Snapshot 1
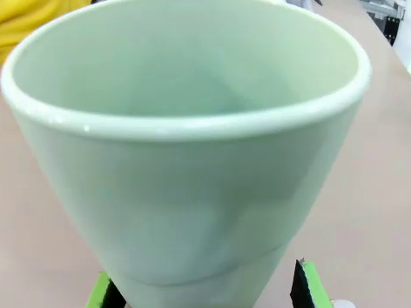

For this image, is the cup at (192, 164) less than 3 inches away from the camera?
yes

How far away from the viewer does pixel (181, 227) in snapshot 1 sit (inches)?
2.4 inches

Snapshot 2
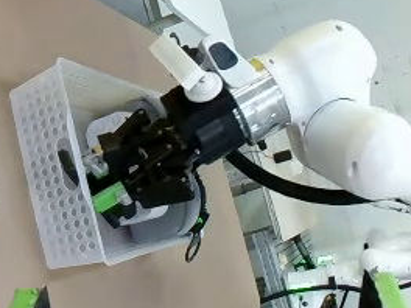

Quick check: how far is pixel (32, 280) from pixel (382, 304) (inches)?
18.0 inches

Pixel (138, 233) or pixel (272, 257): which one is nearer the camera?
pixel (138, 233)

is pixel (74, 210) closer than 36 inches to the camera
yes

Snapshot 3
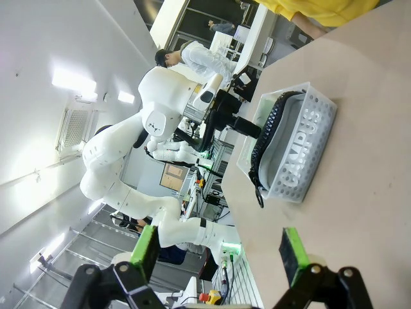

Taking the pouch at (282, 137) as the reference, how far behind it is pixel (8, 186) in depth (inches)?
47.7 inches

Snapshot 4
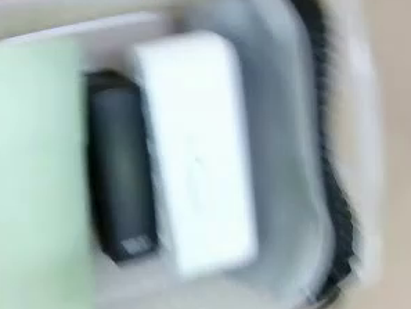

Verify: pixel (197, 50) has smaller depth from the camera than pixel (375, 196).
yes

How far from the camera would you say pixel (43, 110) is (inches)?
9.0 inches

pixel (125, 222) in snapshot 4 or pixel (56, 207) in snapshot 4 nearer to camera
pixel (56, 207) in snapshot 4

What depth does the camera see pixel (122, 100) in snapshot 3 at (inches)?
157.7 inches

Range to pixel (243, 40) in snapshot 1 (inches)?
4.2 inches

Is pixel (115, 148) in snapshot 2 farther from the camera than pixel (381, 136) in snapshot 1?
yes

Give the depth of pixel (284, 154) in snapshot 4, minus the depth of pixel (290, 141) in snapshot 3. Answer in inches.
-3.4 inches

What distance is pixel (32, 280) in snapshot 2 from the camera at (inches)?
20.4 inches

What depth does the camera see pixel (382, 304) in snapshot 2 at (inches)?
4.7 inches

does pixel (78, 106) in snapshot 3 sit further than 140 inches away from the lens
no

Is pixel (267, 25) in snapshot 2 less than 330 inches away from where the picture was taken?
yes

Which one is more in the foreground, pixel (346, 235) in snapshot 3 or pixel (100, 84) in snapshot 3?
pixel (346, 235) in snapshot 3

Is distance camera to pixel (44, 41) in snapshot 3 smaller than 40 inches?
no

